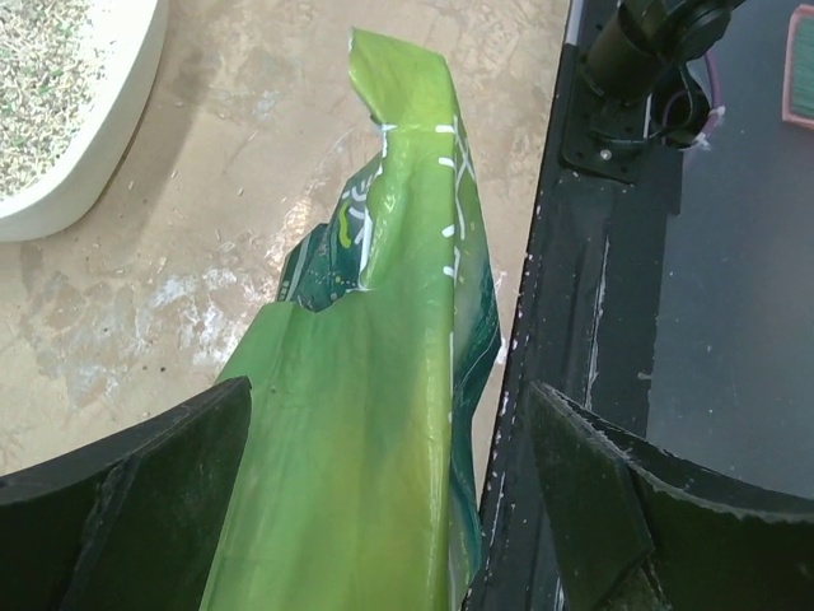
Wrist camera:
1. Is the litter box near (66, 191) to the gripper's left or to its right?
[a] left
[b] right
a
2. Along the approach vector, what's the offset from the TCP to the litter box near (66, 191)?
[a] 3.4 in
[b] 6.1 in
b
